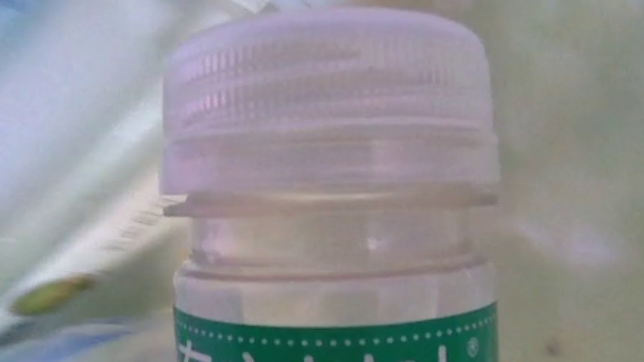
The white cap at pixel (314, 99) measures 23 mm across.
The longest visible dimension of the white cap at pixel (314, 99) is 47 mm.
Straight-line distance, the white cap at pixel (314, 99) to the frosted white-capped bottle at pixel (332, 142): 6 mm.
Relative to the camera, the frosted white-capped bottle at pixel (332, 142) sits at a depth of 71 mm.
